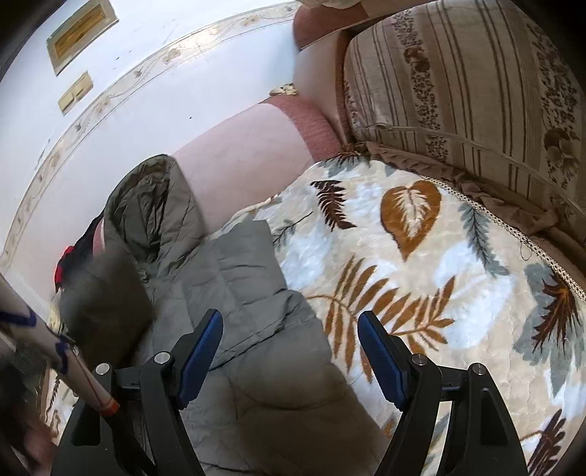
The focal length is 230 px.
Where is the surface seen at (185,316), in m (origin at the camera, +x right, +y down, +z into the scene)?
(-0.138, 0.084, 0.269)

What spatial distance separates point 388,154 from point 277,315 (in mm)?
390

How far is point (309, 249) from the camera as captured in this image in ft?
1.095

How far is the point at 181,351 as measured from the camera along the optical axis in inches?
2.95

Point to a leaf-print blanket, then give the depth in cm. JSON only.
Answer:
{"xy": [421, 256], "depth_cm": 24.3}

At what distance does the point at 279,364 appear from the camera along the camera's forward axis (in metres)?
0.192

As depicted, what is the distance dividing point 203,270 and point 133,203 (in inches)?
10.98

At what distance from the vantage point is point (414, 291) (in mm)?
218

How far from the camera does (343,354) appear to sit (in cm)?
20.5

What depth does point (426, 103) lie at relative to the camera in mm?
275

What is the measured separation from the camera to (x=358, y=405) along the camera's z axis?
0.466 ft

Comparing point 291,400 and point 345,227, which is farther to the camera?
point 345,227

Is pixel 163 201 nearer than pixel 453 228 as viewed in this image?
No

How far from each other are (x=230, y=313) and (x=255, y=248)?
0.093 metres

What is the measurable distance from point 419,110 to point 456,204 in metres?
0.189

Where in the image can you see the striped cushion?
(458, 84)

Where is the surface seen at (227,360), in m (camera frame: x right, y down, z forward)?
(-0.067, 0.116, 0.217)

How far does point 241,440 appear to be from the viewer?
147 millimetres

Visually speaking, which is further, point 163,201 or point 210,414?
point 163,201
